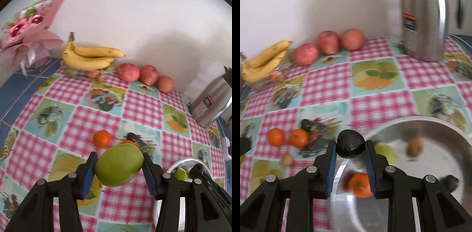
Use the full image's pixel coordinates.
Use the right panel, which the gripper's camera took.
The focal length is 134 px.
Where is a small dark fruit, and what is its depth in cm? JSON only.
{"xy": [351, 143], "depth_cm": 11.2}
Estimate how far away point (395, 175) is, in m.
0.071
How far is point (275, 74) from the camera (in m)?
0.364
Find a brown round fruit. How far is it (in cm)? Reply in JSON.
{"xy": [415, 147], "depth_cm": 17.1}
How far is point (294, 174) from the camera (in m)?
0.214
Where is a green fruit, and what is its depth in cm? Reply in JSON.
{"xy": [385, 151], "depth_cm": 17.1}
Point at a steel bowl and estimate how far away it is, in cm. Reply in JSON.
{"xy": [444, 142], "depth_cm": 17.0}
